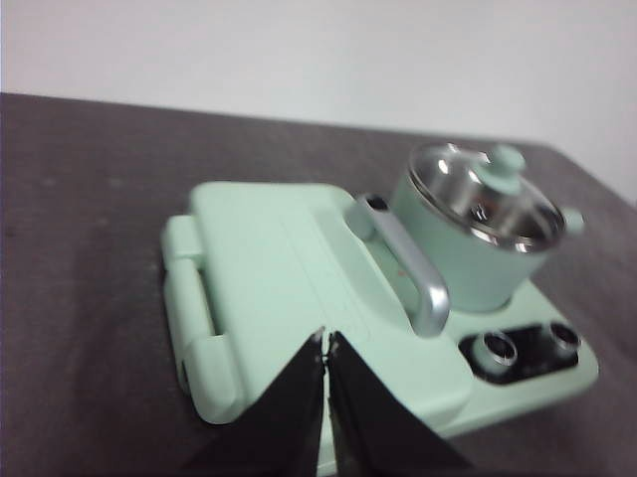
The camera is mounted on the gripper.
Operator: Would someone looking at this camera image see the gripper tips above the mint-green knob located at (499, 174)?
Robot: No.
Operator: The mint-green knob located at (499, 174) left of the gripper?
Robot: No
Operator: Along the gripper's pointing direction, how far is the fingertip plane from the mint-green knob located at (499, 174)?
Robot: 11.8in in the pointing direction.
